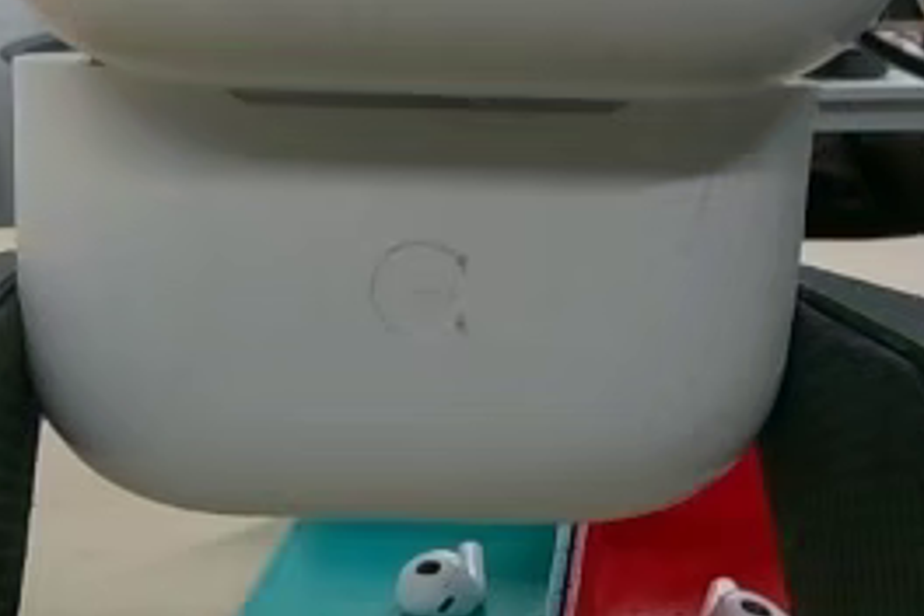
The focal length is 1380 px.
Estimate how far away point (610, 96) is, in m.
0.080
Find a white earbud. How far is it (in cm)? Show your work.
Location: (446, 586)
Edges: (397, 581), (484, 581)
Span in pixels = 484 − 397 = 87 px
True span ≈ 2.0 cm
Depth = focal length × true span ÷ span in pixels = 1380 × 2.0 ÷ 87 = 31.7 cm
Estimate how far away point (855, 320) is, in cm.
8.5
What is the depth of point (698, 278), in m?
0.084
